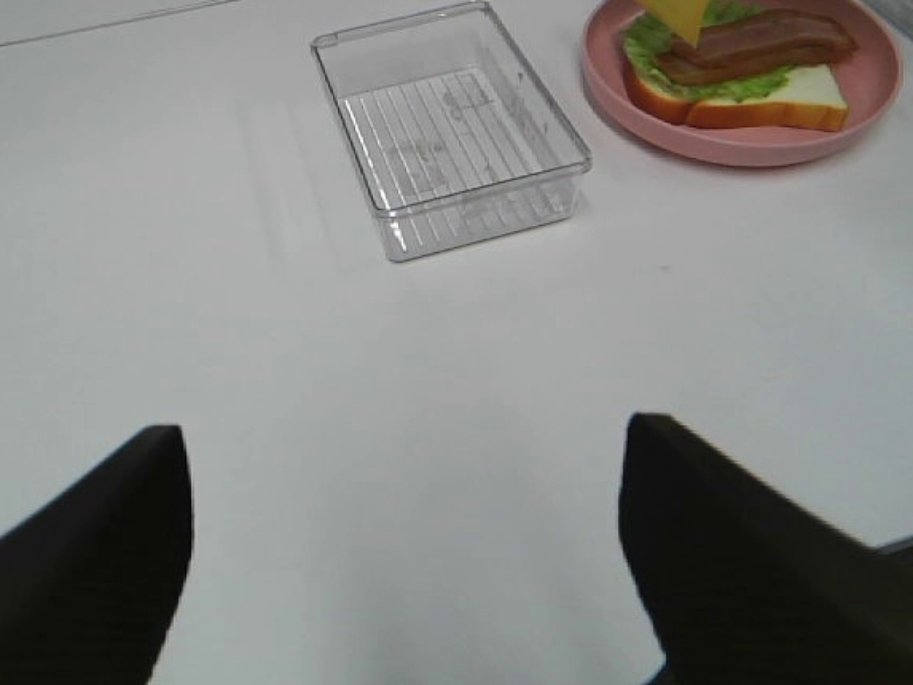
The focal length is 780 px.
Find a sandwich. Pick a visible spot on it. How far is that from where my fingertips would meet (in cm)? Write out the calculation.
Where the fingertips would meet: at (399, 474), depth ≈ 12.1 cm
Sandwich: at (756, 70), depth ≈ 53.0 cm
Forward = object depth - fingertip depth = 53.0 - 12.1 = 40.9 cm
Right of the fingertips ≈ 23.8 cm
Down from the fingertips ≈ -16.3 cm
Straight-line distance = sqrt(forward^2 + right^2 + down^2) = sqrt(40.9^2 + 23.8^2 + (-16.3)^2) = 50.0 cm
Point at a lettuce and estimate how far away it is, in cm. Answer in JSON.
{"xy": [649, 39], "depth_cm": 56.2}
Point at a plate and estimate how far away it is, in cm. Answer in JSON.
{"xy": [869, 78], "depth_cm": 54.0}
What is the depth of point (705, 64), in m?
0.529
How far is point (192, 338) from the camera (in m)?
0.449
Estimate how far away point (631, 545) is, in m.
0.117
